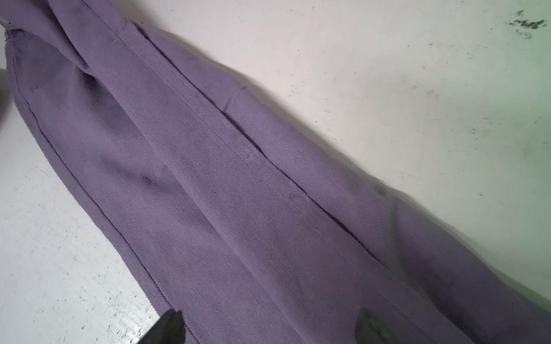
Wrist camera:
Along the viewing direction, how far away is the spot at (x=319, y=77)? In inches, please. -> 10.7
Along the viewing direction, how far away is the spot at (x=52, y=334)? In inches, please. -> 8.5
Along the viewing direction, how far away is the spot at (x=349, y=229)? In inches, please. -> 7.4
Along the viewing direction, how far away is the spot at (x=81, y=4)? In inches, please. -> 12.7
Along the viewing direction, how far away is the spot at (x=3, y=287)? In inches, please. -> 9.6
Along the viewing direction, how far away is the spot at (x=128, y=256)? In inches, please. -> 8.9
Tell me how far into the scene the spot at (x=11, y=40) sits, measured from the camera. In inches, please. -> 15.5
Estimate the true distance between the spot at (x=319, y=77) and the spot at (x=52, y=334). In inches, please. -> 13.7
